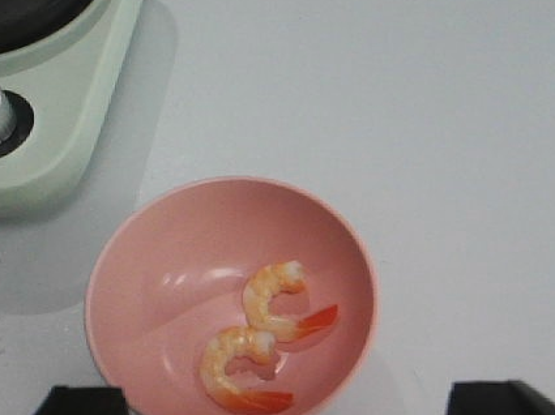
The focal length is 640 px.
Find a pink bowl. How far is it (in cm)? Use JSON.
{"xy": [169, 278], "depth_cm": 33.9}
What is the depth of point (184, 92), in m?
0.439
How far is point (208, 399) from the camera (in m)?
0.318
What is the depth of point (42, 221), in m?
0.388
